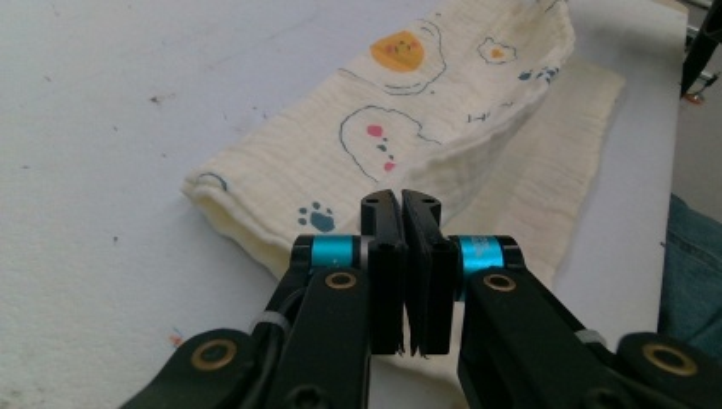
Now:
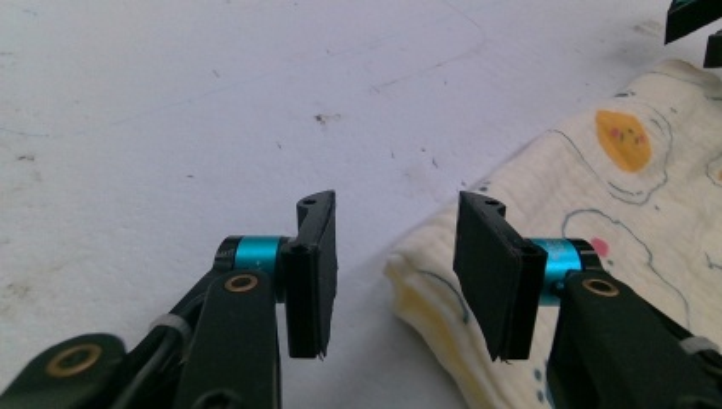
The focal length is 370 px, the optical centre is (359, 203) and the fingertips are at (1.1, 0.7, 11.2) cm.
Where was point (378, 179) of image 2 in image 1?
[211, 138]
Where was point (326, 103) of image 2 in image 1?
[161, 86]
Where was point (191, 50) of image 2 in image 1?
[19, 62]
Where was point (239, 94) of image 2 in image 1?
[73, 93]
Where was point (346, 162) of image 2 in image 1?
[180, 130]
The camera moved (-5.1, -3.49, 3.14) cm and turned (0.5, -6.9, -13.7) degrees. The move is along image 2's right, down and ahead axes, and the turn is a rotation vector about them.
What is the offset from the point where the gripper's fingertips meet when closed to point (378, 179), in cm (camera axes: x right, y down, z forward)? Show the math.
In image 1: (211, 138)
Lens distortion: small
With the camera's turn undone = (211, 138) rotated by (-0.5, 6.9, 13.7) degrees = (279, 117)
Parallax in x = 279 - 378 = -99 px
Pixels from centre = 279 - 359 = -80 px
Depth = (focal length · move right - pixels from centre · move ahead) / parallax = (370 · (-5.1) - (-80) · 3.14) / (-99) = (-1887 - (-251.2)) / (-99) = -1635.8 / (-99) = 16.5 cm
Right of the camera = (x - centre x) · depth / focal length = (378 - 359) · 16.5 / 370 = 0.8 cm
Down from the camera = (y - centre y) · depth / focal length = (179 - 203) · 16.5 / 370 = -1.1 cm
From the fingertips = (right, down, depth) - fingertips = (0.8, -1.1, 16.5) - (1.1, 0.7, 11.2) = (-0.3, -1.8, 5.3) cm
Between the fingers? no
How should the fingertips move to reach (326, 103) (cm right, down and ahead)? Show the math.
In image 1: (161, 86)
Lens distortion: small
With the camera's turn undone = (161, 86) rotated by (-0.5, 6.9, 13.7) degrees = (246, 59)
Parallax in x = 246 - 326 = -80 px
Pixels from centre = 246 - 359 = -113 px
Depth = (focal length · move right - pixels from centre · move ahead) / parallax = (370 · (-5.1) - (-113) · 3.14) / (-80) = (-1887 - (-354.82)) / (-80) = -1532.18 / (-80) = 19.2 cm
Right of the camera = (x - centre x) · depth / focal length = (326 - 359) · 19.2 / 370 = -1.7 cm
Down from the camera = (y - centre y) · depth / focal length = (103 - 203) · 19.2 / 370 = -5.2 cm
From the fingertips = (right, down, depth) - fingertips = (-1.7, -5.2, 19.2) - (1.1, 0.7, 11.2) = (-2.8, -5.9, 8.0) cm
Between the fingers? no
